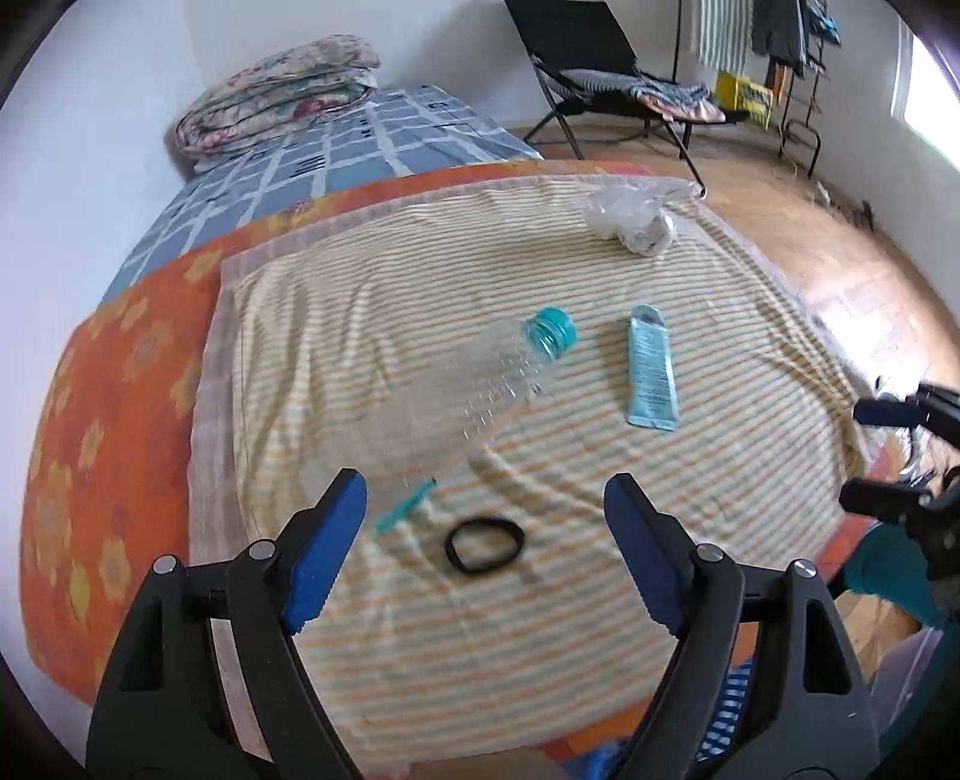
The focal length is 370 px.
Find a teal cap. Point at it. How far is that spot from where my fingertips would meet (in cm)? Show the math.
Where the fingertips would meet: at (481, 475), depth: about 13.1 cm
Teal cap: at (555, 331), depth: about 23.0 cm
Ahead = object depth - fingertip depth = 23.0 - 13.1 = 9.9 cm
Right of the fingertips: about 4.7 cm
Down from the fingertips: about -6.5 cm
Distance = sqrt(ahead^2 + right^2 + down^2) = sqrt(9.9^2 + 4.7^2 + (-6.5)^2) = 12.7 cm
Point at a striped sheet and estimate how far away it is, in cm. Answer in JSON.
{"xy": [421, 662], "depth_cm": 15.2}
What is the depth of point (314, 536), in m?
0.08
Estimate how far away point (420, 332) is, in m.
0.28
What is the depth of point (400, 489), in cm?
17.3
